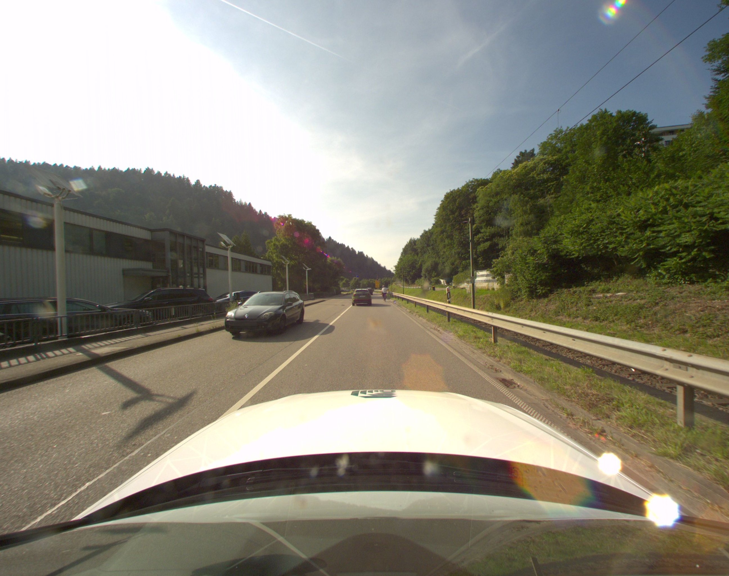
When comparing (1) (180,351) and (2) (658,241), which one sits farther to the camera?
(2) (658,241)

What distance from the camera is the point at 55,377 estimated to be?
15.9 feet

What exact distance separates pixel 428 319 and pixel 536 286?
12.2 meters

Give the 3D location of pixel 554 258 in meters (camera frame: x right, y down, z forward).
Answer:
(13.76, -2.07, 20.34)

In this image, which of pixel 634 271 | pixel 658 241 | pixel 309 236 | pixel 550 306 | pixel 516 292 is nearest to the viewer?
pixel 658 241

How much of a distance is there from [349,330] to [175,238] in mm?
18890

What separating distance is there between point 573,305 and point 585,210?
577 cm

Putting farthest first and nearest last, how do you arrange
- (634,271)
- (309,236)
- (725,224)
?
(309,236), (634,271), (725,224)

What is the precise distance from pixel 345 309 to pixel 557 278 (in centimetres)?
1518

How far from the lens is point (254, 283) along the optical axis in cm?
3794

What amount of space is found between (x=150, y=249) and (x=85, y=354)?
17.8 meters

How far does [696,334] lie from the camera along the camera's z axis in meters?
9.36

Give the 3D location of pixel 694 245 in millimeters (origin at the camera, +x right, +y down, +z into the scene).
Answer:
(12683, -1587, 10641)

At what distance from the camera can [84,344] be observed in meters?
7.28

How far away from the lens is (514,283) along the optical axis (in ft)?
71.3

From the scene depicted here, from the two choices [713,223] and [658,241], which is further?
[658,241]

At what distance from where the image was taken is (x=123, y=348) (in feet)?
21.5

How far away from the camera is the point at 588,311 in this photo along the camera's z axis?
47.4ft

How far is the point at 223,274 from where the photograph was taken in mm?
30098

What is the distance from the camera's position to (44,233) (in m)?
13.6

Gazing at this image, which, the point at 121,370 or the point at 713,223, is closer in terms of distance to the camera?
the point at 121,370

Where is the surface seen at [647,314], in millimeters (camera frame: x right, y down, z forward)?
(11697, 1164, 11501)

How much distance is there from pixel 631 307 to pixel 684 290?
1915mm
